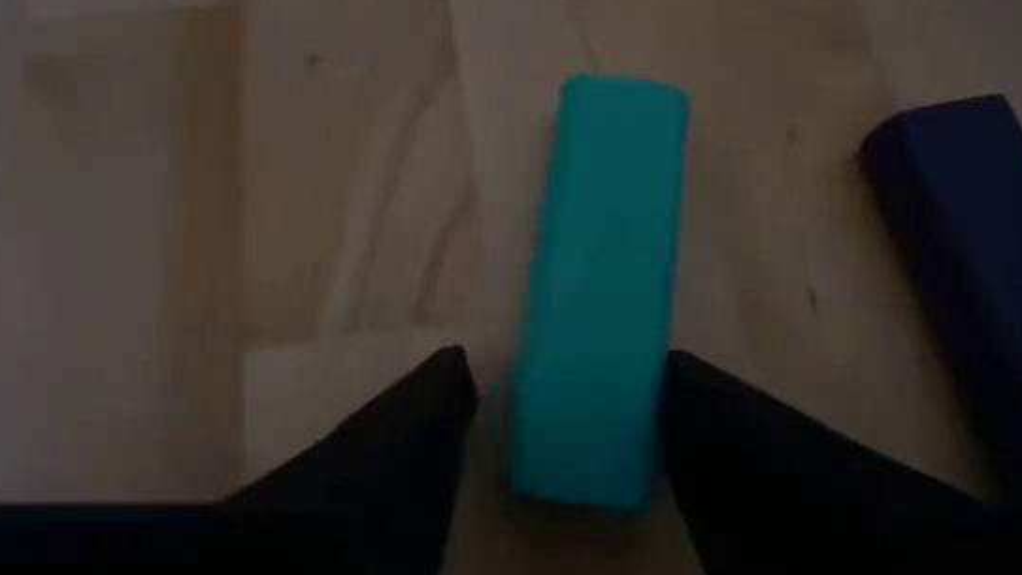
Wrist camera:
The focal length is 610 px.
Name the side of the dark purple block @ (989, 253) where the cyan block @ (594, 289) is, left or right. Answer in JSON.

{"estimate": "left"}

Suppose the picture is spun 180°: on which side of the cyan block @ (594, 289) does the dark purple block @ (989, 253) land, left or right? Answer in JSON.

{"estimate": "left"}

